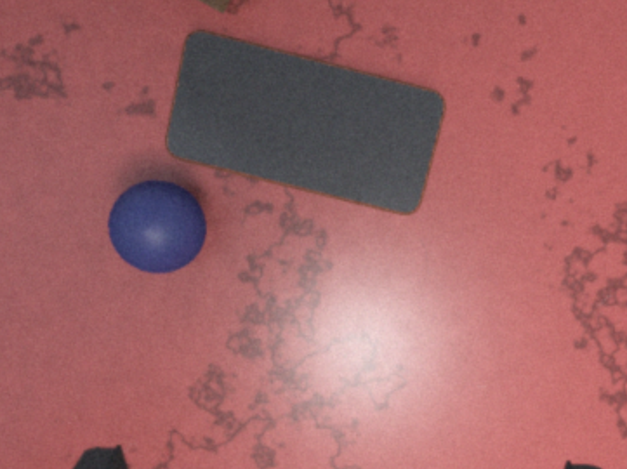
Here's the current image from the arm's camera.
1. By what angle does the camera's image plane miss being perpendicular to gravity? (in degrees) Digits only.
5
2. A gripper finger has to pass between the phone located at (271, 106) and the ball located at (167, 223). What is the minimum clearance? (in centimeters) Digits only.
1.7
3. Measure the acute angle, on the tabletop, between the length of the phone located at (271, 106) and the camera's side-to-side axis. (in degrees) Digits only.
13
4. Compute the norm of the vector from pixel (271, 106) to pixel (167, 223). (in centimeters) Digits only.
9.2
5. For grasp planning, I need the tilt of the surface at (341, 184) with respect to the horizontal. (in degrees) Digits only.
0
